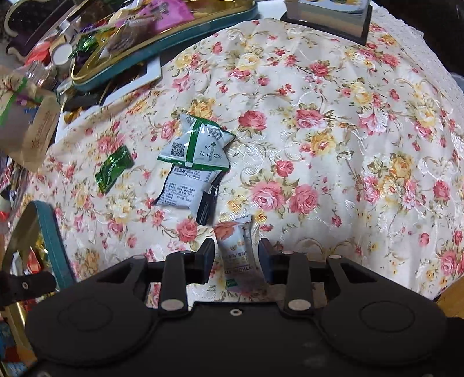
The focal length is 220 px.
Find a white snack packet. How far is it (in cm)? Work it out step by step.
Pixel: (199, 149)
Edges: (192, 168), (205, 119)
Span in pixels = √((205 − 192)² + (168 − 119)²) = 51 px
Real span ≈ 4.4 cm
Distance from the camera = focal length × real span / span in pixels = 220 × 4.4 / 51 = 19.0 cm
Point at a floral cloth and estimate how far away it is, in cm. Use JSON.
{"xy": [345, 161], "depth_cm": 16.5}
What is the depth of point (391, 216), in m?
0.156
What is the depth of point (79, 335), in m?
0.034
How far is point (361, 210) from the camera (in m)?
0.163
